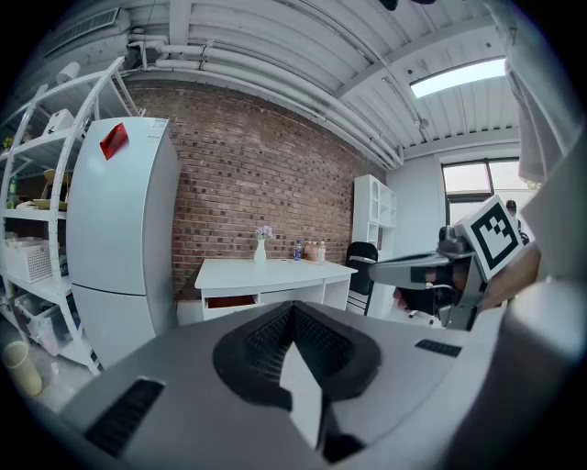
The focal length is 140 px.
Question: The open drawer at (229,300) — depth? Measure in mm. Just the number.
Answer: 761

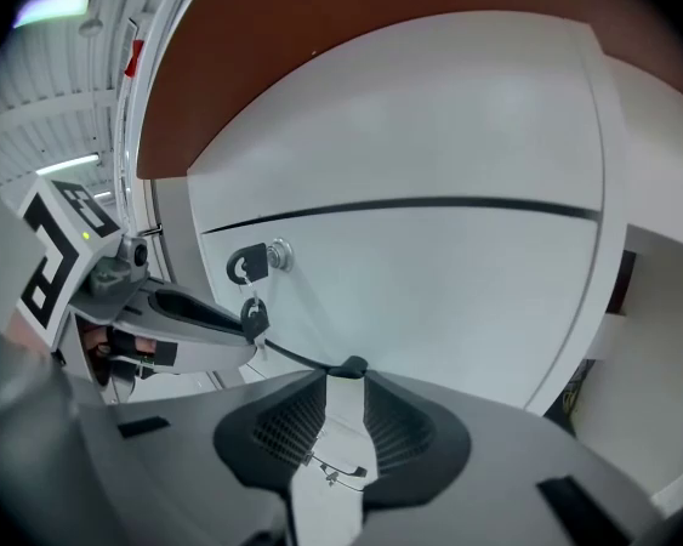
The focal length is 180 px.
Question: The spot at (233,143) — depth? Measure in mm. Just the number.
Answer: 114

